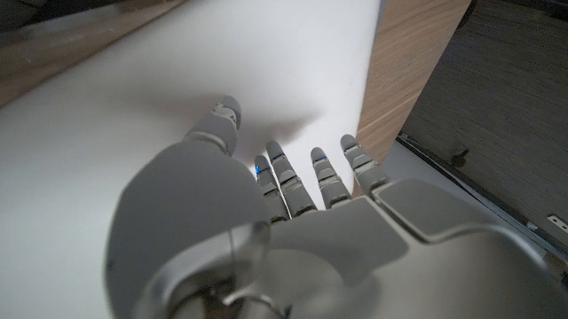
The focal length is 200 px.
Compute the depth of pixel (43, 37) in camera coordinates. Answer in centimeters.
8.8 cm
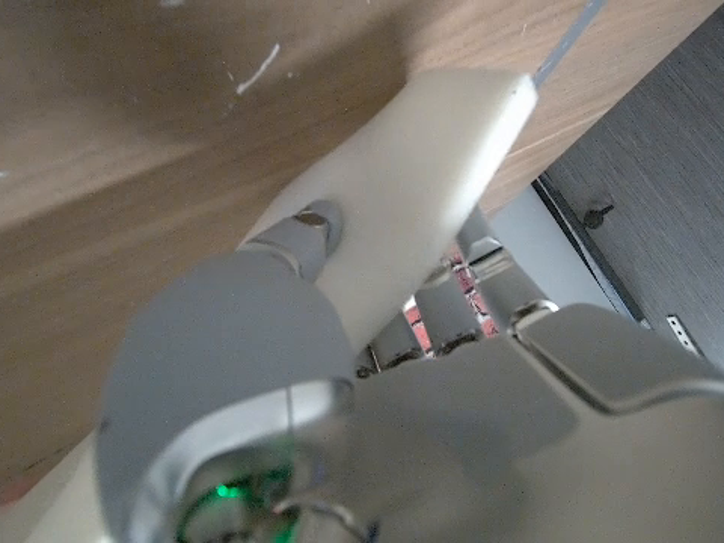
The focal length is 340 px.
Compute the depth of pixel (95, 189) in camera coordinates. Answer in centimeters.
12.0 cm
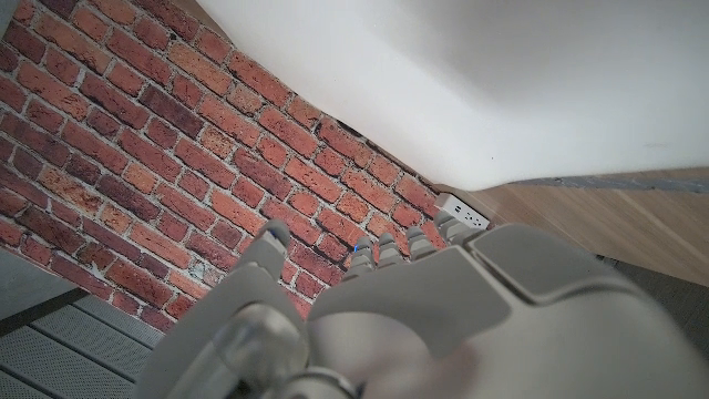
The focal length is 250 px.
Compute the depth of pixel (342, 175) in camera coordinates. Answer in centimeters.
74.4 cm
